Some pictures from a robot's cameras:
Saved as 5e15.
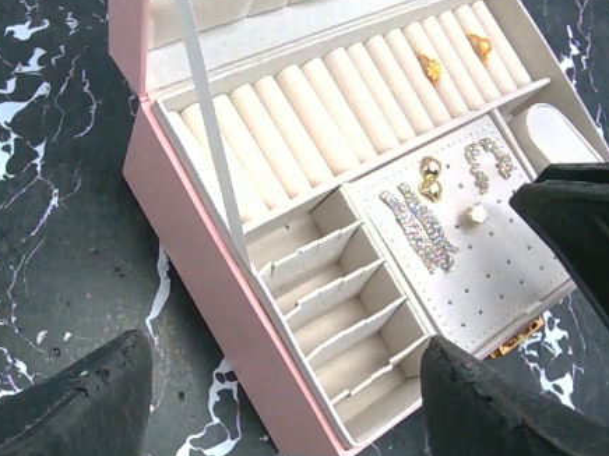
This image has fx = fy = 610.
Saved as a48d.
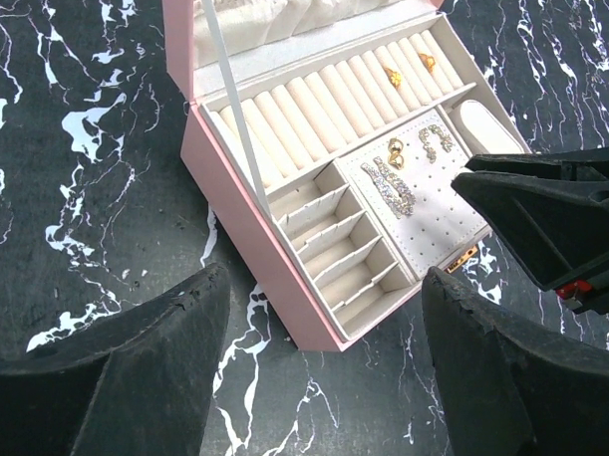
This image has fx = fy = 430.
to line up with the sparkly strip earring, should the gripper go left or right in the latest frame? right
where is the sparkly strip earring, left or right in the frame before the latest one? right
